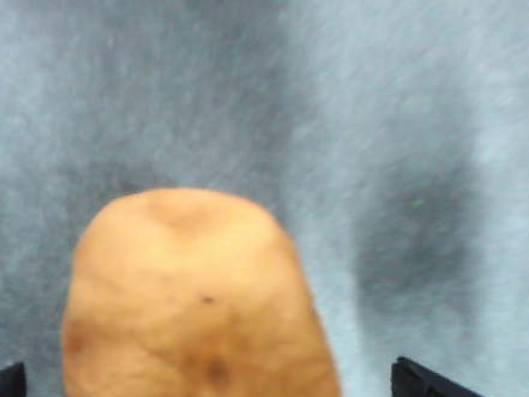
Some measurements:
Please tell me the depth of the potato at (199, 380) as seen from the camera. In m, please. Return JSON.
=> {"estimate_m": 0.115}
Which way is the potato at (199, 380) from the fingertips, left or right, and how far? In m, please. Return JSON. Count right as positive.
=> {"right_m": -0.002}
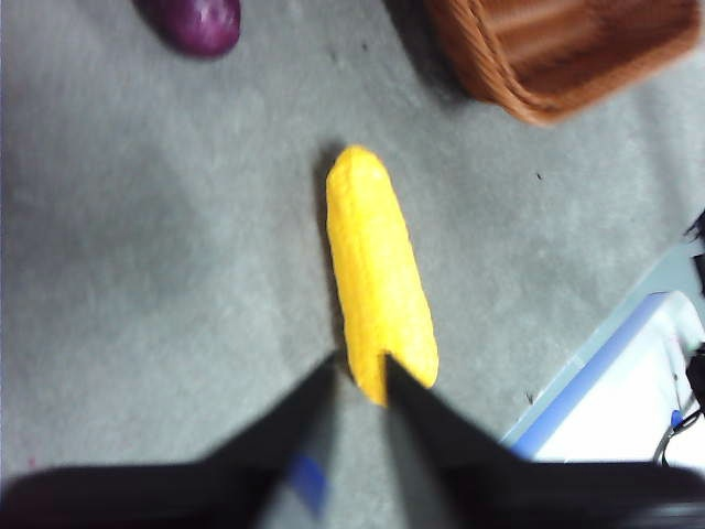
Please tell me the depth of the wicker basket at (540, 57) as seen from the camera. In m, please. Return JSON.
=> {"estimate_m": 0.359}
Which way is the wicker basket at (540, 57) from the fingertips, left or right, and how far? In m, please. Return JSON. Use signs: + is right.
=> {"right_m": 0.128}
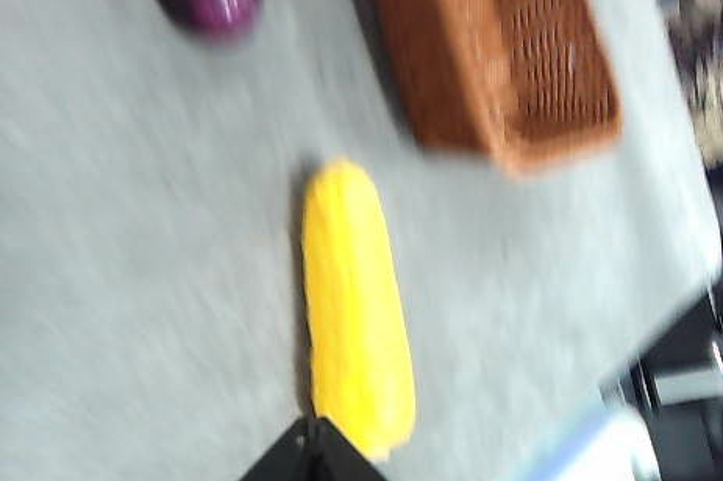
Please tell me the depth of the wicker basket at (503, 71) as seen from the camera. In m, please. Return JSON.
=> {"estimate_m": 0.489}
Which way is the yellow corn cob at (359, 355) from the fingertips, left or right, and how far? In m, please. Return JSON. Use signs: + is right.
=> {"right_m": 0.020}
